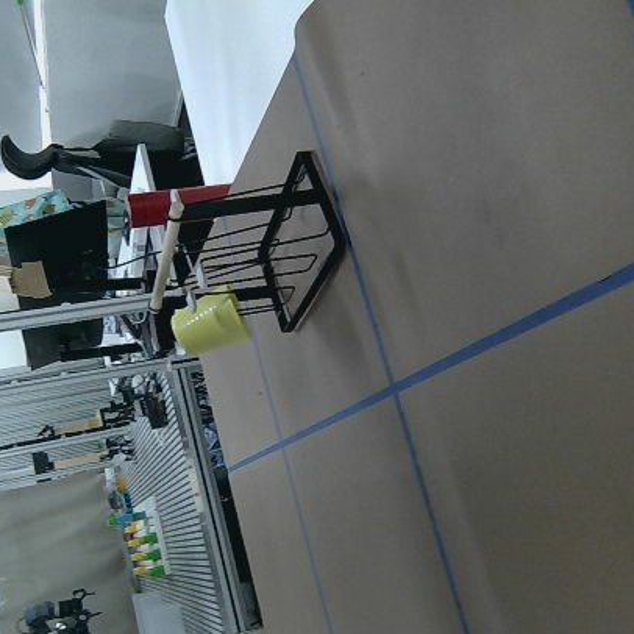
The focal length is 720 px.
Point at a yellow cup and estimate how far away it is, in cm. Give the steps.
Pixel: (216, 325)
Edges: (173, 333), (237, 313)
Span in pixels = sqrt((237 - 173)^2 + (333 - 313)^2) = 67 px
Real span ≈ 8.3 cm
Distance = focal length * real span / span in pixels = 720 * 8.3 / 67 = 89.2 cm
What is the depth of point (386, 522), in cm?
80.8
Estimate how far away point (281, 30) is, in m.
1.100
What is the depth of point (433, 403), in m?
0.664
